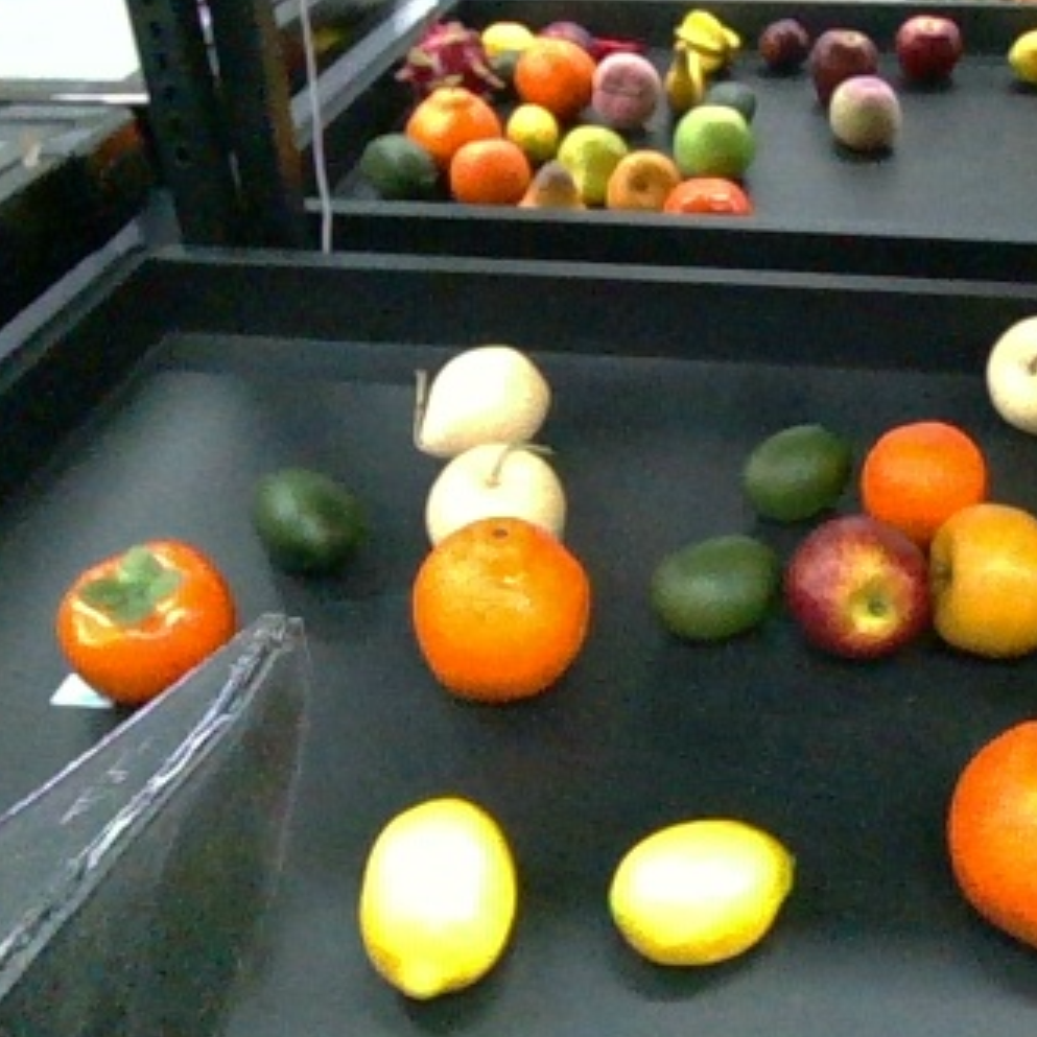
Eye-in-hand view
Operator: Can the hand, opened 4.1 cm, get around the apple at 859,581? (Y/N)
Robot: N.
